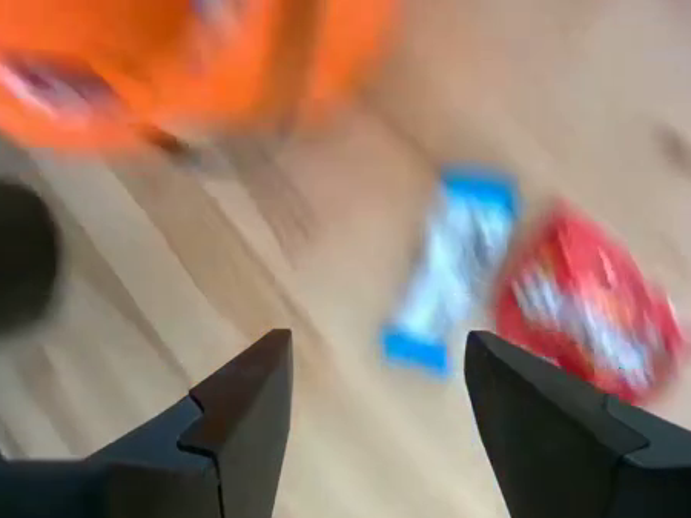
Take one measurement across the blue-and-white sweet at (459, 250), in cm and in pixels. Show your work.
Actual span ~ 9.6 cm
Edge pixels: (415, 367), (490, 170)
Span in pixels = sqrt((490 - 415)**2 + (367 - 170)**2) = 211 px
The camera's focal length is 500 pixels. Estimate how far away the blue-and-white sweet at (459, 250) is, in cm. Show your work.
Distance = focal length * actual span / span in pixels = 500 * 9.6 / 211 = 22.7 cm
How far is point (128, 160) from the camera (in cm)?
30.7
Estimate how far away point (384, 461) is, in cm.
25.5
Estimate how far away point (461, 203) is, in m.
0.223
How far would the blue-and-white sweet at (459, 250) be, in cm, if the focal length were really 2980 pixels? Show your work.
Distance = focal length * actual span / span in pixels = 2980 * 9.6 / 211 = 135.6 cm
